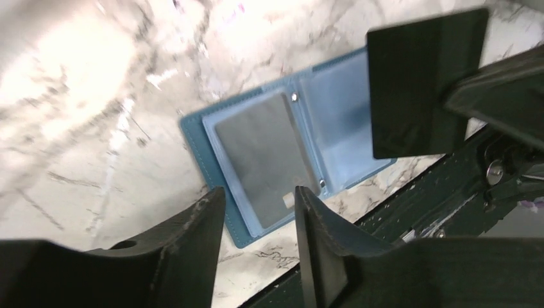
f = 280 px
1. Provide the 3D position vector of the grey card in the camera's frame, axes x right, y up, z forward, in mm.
(-11, 14, 192)
